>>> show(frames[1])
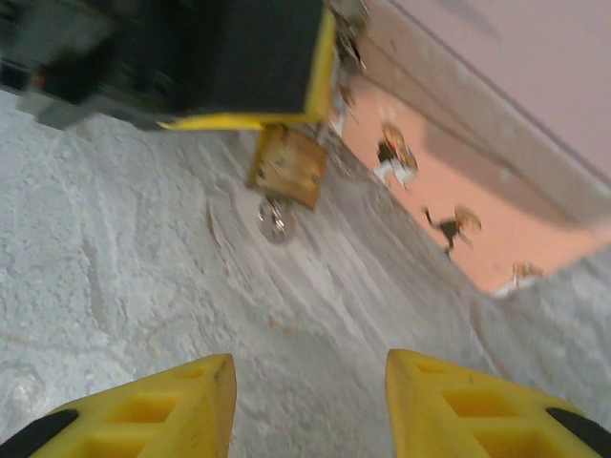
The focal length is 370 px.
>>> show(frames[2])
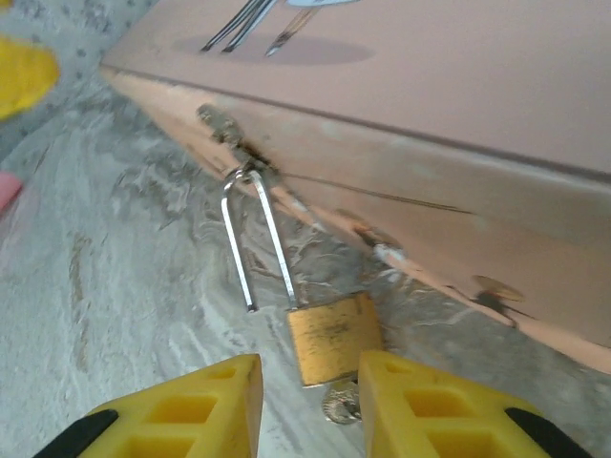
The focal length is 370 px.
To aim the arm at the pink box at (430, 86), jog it 2.2 cm to the right and 6.7 cm up.
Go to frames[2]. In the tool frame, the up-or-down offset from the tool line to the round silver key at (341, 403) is 4.0 cm down.
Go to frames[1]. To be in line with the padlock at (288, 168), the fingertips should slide 0.8 cm to the left.
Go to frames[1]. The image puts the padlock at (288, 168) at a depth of 13.1 cm.
